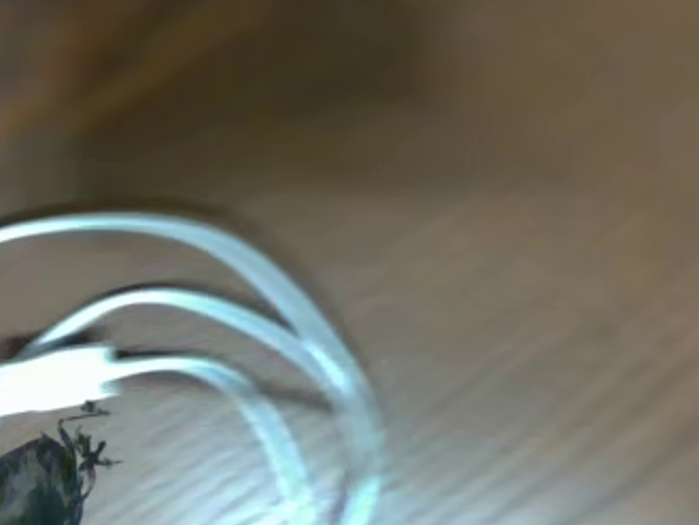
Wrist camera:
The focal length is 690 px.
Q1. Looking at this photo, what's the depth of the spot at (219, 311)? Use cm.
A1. 18.1

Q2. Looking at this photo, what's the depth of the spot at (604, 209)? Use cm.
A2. 18.7

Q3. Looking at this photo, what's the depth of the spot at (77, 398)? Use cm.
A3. 17.9

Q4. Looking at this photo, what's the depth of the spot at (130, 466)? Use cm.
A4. 18.2

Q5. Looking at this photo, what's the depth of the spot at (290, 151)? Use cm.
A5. 18.0

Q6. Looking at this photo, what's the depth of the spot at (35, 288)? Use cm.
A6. 17.7

